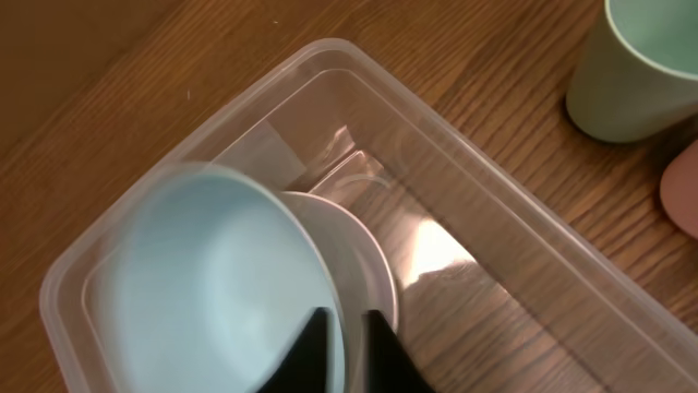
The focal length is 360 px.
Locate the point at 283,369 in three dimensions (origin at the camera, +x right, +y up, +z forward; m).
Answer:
(-0.012, -0.030, 0.063)

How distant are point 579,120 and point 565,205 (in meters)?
0.053

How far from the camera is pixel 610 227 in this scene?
0.677 ft

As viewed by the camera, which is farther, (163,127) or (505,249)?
(163,127)

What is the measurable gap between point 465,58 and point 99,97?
0.331 metres

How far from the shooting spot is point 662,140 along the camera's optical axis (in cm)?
21.3

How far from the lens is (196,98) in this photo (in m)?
0.305

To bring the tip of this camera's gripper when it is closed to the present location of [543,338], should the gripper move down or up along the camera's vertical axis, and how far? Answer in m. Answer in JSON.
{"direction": "down", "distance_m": 0.046}

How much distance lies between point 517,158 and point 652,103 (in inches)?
3.02

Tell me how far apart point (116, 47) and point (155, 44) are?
0.036 m

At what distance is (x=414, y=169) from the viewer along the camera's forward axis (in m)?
0.242

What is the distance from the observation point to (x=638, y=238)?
0.661ft

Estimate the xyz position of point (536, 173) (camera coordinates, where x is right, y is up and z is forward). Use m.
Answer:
(0.119, 0.016, 0.225)

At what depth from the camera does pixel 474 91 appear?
25.0 centimetres

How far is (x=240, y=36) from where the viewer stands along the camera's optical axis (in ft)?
1.034

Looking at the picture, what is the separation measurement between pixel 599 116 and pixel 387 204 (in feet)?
0.433

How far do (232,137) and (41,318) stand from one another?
0.245 m

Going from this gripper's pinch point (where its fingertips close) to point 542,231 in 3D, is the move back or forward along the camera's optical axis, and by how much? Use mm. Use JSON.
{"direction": "forward", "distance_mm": 37}

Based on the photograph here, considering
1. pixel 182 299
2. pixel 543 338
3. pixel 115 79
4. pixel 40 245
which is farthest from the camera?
pixel 115 79

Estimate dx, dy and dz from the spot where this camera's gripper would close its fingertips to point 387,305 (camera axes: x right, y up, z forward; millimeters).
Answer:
(19, -18, 77)

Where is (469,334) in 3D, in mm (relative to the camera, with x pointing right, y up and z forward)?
(70, -80, 206)

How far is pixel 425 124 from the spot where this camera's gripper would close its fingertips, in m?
0.089

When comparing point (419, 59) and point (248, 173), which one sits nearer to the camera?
point (248, 173)

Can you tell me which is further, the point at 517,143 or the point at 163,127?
the point at 163,127

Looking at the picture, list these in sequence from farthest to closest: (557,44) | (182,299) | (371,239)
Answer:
(557,44) > (371,239) > (182,299)

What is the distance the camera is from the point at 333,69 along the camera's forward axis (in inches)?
6.65

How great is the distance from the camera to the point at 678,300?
18.9cm
